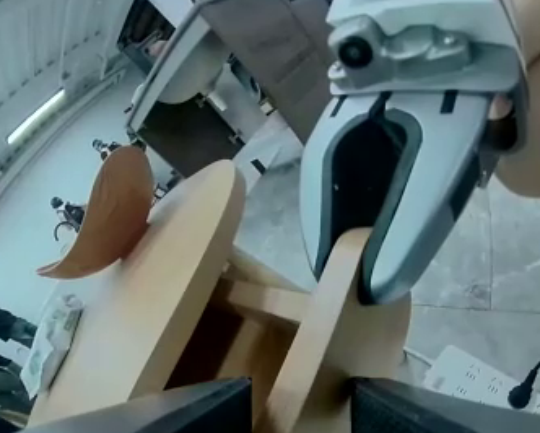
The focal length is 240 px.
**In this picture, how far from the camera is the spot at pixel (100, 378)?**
13.3 cm

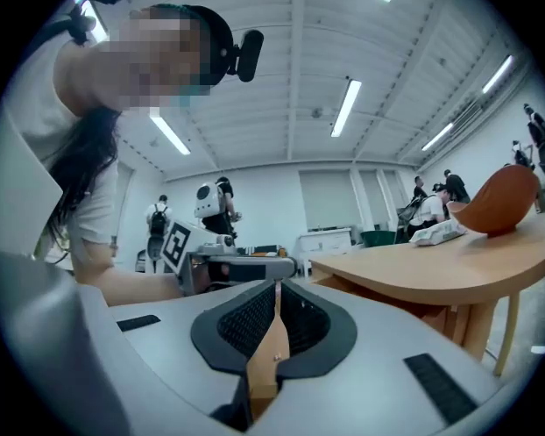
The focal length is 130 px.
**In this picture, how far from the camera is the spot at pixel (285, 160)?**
321.9 cm

